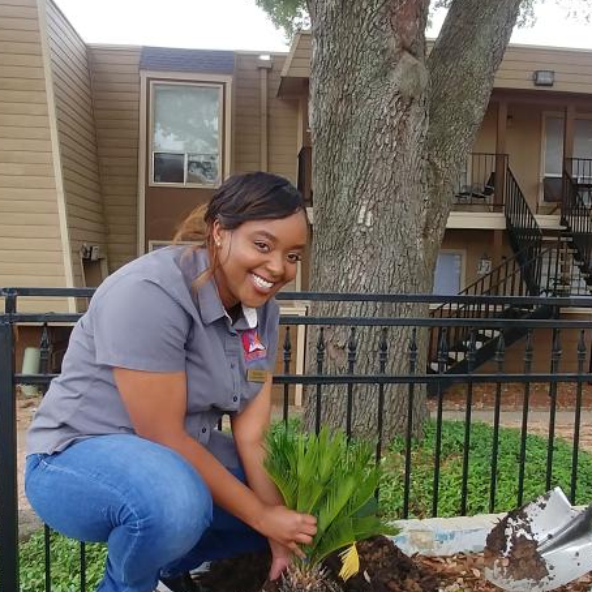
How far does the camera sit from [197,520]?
6.95 ft

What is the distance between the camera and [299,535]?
6.73ft

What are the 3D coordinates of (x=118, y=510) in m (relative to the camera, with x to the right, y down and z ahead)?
(-0.51, 0.62, 2.11)

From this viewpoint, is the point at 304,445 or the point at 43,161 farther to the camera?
the point at 43,161

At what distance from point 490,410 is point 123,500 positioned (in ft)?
28.4

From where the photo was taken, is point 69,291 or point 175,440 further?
point 69,291

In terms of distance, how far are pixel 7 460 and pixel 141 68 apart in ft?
41.5

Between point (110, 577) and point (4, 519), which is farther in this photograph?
point (4, 519)

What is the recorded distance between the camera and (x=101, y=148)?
14424 mm

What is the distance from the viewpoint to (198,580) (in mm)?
2588

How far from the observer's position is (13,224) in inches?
475

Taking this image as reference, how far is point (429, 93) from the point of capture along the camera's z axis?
6.16m

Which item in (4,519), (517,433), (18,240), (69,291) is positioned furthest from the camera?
(18,240)

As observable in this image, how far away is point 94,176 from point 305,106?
4262mm

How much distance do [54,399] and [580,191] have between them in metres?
14.4

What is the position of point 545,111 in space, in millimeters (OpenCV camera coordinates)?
(5247, -3852, 14952)

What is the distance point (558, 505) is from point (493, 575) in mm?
358

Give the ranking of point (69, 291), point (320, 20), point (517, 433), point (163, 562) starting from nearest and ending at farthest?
point (163, 562)
point (69, 291)
point (320, 20)
point (517, 433)

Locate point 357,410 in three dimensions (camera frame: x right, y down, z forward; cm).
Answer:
(53, 95, 598)

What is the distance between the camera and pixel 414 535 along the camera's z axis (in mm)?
2838

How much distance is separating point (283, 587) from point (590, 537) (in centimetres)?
114

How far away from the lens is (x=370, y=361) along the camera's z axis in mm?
5809

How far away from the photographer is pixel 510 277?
13.7 metres
